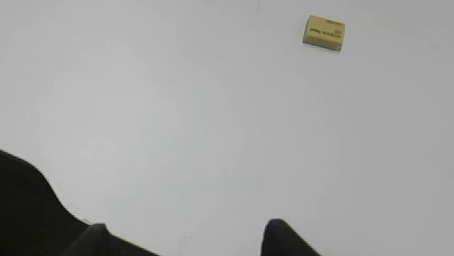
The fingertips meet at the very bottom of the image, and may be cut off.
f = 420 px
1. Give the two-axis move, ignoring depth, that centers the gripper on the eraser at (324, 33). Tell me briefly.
Slide 119 mm right and 25 mm up.
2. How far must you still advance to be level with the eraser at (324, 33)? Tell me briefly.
Something like 272 mm.
